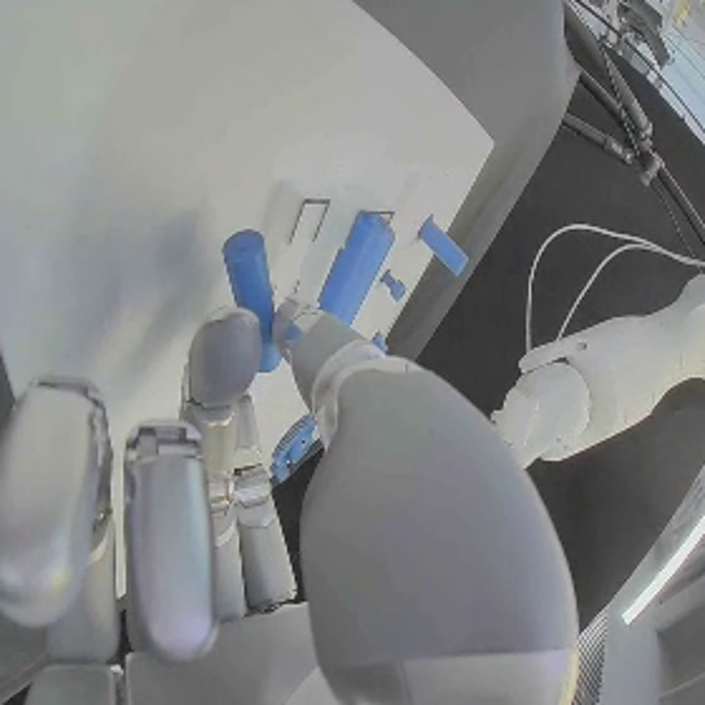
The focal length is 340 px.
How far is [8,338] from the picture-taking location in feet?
0.225

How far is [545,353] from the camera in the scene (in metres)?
0.389

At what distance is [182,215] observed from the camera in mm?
104

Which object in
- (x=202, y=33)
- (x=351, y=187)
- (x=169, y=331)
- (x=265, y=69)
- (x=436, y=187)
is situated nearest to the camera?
(x=202, y=33)

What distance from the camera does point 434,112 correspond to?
19.9 cm

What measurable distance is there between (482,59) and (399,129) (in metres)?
0.098

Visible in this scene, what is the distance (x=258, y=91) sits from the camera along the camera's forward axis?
0.331ft

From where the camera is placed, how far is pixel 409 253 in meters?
0.302

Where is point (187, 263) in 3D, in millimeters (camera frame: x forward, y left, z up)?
(117, 61, 29)

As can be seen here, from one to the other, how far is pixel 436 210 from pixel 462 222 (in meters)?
0.126

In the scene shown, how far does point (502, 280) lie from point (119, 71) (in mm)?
794

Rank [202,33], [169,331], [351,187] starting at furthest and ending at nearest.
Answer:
[351,187] > [169,331] > [202,33]

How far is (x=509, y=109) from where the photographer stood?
0.306 meters

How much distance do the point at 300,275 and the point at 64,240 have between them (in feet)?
0.369

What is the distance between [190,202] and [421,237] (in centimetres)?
21.6

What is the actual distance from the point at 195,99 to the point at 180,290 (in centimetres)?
6.0

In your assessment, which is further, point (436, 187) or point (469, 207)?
point (469, 207)

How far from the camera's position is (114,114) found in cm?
6.8

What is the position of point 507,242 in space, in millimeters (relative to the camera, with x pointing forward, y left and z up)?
(725, -349, 201)

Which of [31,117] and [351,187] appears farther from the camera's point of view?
[351,187]

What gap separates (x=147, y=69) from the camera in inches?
2.70

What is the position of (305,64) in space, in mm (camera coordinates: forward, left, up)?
(109, 14, 85)

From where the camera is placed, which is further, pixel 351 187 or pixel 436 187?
pixel 436 187
